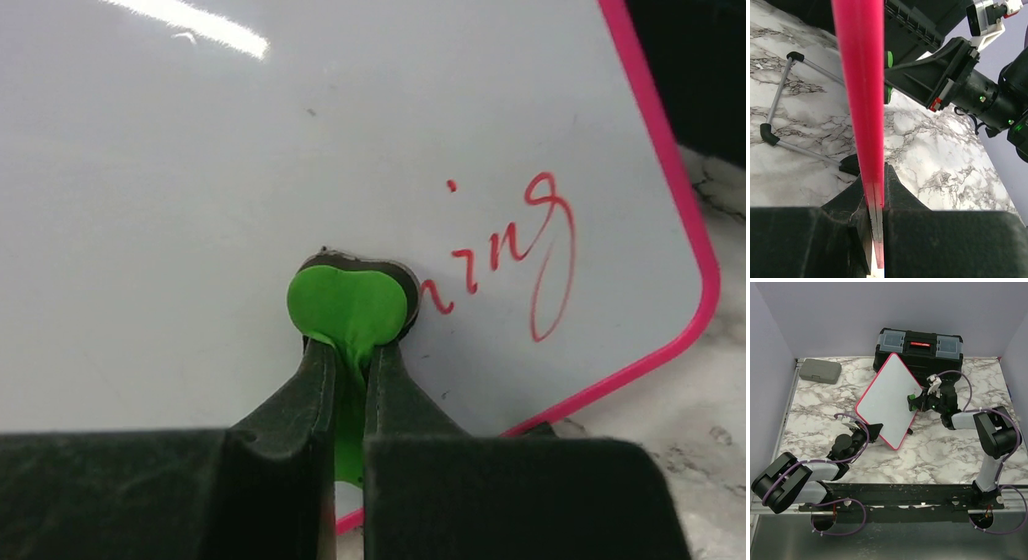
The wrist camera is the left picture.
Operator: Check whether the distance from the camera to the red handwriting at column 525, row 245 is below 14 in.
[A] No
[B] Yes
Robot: B
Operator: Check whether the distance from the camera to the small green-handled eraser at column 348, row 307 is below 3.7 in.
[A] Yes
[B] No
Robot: B
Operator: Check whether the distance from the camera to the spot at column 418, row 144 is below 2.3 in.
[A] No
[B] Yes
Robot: A
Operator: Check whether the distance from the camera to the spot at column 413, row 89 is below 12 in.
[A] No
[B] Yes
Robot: B
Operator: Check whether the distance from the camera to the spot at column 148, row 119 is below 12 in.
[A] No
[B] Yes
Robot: B
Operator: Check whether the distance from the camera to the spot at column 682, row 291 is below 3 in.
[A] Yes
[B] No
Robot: B
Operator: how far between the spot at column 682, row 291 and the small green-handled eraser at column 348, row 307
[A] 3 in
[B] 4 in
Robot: B
